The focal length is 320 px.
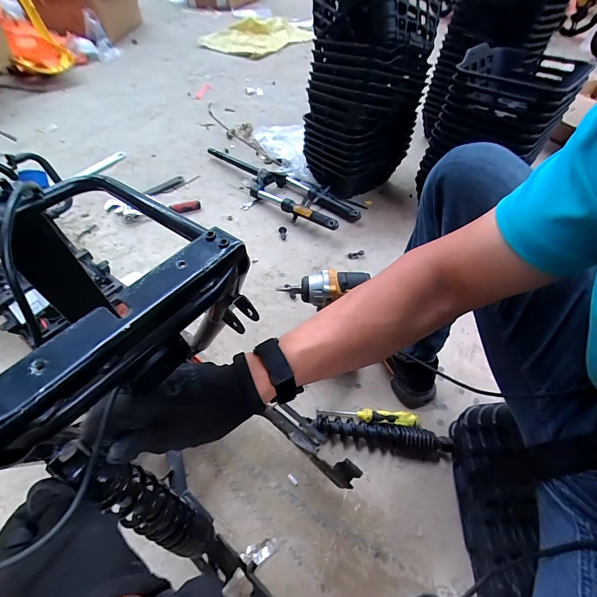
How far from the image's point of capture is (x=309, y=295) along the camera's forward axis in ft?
1.856

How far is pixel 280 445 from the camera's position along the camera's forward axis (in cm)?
62.4

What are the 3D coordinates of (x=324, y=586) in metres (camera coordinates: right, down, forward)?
(0.040, 0.450, 0.502)

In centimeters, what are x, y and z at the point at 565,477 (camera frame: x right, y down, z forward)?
(27.5, 18.5, 33.2)

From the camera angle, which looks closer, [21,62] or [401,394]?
[401,394]

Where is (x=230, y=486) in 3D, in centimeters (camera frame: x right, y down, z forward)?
(-12.4, 34.3, 58.5)

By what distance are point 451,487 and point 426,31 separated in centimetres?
118.7

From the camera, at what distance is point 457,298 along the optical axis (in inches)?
12.36

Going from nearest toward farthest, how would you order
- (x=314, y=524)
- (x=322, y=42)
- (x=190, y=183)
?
(x=314, y=524), (x=322, y=42), (x=190, y=183)

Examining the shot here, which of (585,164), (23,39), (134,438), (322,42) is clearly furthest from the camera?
(23,39)

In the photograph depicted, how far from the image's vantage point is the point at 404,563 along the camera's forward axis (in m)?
0.520

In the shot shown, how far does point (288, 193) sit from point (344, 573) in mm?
1098

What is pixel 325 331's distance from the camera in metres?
0.319

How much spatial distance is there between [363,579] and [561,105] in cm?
109.1

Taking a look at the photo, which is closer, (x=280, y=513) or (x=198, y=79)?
(x=280, y=513)

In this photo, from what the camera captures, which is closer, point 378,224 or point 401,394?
point 401,394

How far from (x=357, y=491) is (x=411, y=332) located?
1.316 ft

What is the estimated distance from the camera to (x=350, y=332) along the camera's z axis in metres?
0.315

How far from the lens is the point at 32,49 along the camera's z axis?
1.873 m

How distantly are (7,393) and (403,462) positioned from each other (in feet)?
2.053

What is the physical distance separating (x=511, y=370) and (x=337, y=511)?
0.384m

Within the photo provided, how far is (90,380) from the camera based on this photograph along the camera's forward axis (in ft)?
0.678

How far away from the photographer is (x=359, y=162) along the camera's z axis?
1034 mm
